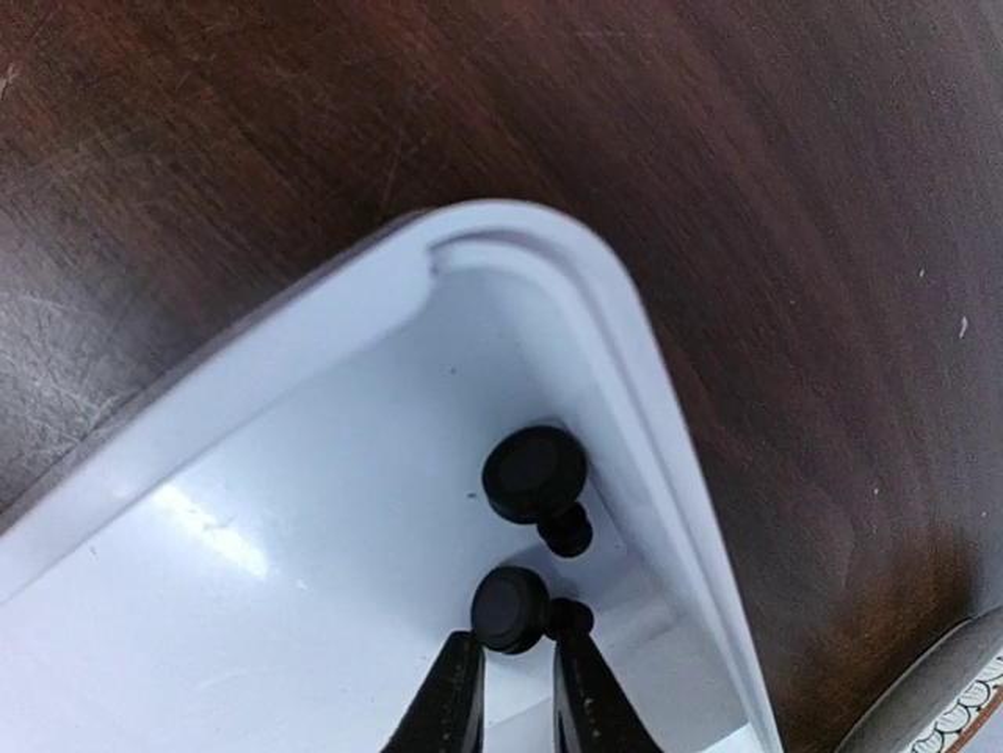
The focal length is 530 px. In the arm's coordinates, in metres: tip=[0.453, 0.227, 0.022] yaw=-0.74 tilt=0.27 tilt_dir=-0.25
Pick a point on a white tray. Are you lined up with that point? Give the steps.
White tray: pixel (248, 579)
Where the gripper would land: (506, 624)
Error right in the picture ≈ -0.046 m
Error up in the picture ≈ 0.021 m
Picture right, in the arm's axes = (cos(yaw), sin(yaw)) = (cos(-0.74), sin(-0.74)) = (0.738, -0.674)
Picture up, in the arm's axes = (-sin(yaw), cos(yaw)) = (0.674, 0.738)
Move = error right * picture right + error up * picture up = -0.046 * (0.738, -0.674) + 0.021 * (0.674, 0.738) = (-0.020, 0.047) m
New position = tip + move = (0.453, 0.227) + (-0.020, 0.047) = (0.433, 0.274) m
Distance to move = sqrt((-0.020)^2 + 0.047^2) = 0.051 m
Lined up (within 0.02 m)? 0.051 >= 0.02, so no
